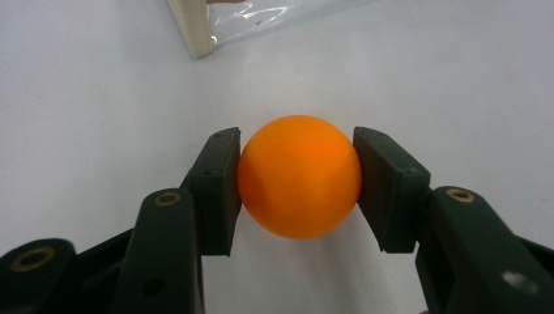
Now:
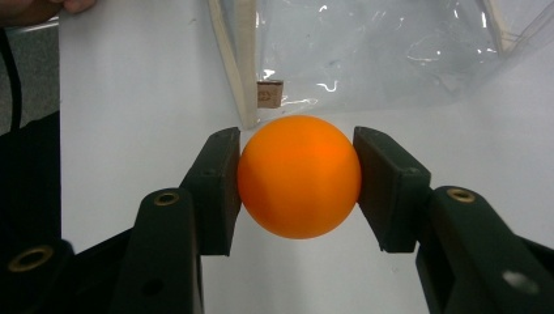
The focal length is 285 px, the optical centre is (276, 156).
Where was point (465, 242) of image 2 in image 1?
on the gripper
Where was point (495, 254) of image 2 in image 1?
on the gripper
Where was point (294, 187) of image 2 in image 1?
moved
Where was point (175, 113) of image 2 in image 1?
[68, 44]
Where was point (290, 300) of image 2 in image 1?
out of view
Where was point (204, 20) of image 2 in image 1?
out of view
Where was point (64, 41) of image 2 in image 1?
out of view
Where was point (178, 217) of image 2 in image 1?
on the gripper
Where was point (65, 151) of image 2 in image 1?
out of view
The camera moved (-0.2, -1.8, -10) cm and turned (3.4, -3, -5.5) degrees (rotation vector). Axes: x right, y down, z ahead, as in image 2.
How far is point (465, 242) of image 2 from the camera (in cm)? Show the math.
In image 1: it moves with the camera, so can't triangulate
Depth ~ 5.6 cm
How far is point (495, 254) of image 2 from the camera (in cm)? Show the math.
In image 1: it moves with the camera, so can't triangulate
Depth ~ 5.3 cm
